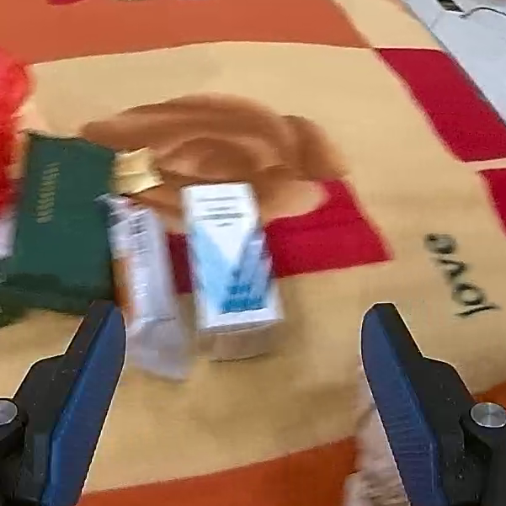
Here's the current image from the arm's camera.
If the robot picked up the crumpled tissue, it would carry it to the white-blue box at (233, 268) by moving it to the left in the frame.
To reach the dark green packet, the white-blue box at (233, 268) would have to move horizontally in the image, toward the left.
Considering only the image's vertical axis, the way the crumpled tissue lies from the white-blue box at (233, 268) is down.
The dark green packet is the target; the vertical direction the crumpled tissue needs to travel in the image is up.
